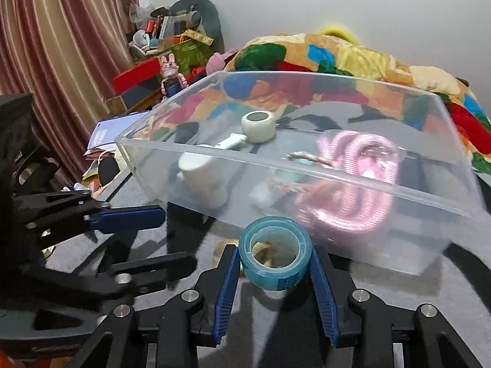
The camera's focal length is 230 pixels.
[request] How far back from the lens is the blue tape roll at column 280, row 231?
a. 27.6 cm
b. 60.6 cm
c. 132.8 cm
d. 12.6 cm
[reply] d. 12.6 cm
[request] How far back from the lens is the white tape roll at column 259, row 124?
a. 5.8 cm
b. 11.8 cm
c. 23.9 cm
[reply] c. 23.9 cm
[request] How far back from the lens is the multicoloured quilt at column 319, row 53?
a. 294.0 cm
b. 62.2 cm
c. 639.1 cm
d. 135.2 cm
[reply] b. 62.2 cm
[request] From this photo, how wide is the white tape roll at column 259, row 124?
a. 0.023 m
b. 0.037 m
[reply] b. 0.037 m
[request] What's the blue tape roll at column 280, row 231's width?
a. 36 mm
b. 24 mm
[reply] a. 36 mm
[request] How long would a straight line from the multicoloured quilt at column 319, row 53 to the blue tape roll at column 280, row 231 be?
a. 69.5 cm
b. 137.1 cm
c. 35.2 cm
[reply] a. 69.5 cm
